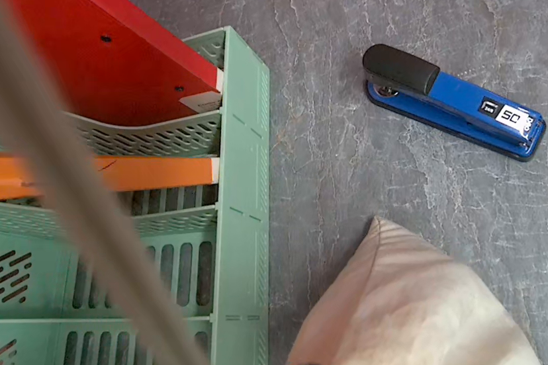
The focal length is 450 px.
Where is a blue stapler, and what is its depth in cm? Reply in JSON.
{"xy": [405, 85], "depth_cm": 37.0}
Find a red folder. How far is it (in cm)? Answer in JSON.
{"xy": [132, 77], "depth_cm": 36.3}
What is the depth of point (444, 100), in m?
0.359
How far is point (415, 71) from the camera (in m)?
0.368
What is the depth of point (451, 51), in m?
0.420
